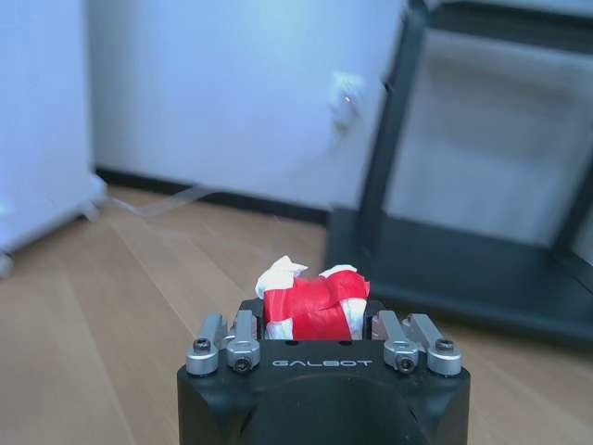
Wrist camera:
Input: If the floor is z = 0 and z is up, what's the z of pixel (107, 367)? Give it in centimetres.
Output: 0.0cm
